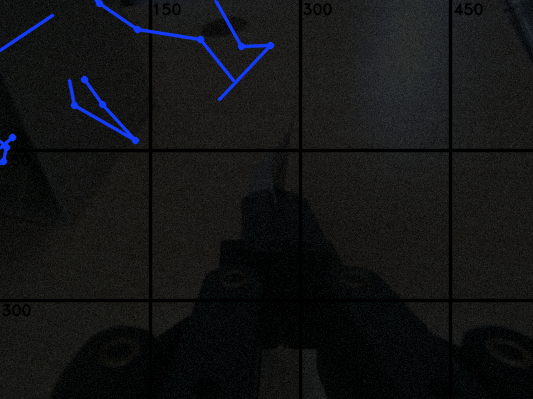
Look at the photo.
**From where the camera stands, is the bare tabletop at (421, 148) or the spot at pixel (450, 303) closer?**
the spot at pixel (450, 303)

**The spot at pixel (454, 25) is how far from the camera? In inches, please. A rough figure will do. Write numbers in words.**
twelve inches

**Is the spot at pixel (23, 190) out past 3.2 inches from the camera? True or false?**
true

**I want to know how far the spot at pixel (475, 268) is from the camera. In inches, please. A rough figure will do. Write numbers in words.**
seven inches

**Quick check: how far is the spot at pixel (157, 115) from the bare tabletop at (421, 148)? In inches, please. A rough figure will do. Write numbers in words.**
seven inches

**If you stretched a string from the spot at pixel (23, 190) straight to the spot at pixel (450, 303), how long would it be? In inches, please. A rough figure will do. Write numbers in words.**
eight inches

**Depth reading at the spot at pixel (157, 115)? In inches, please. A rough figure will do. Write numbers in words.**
eleven inches

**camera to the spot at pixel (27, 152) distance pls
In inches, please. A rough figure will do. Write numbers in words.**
seven inches

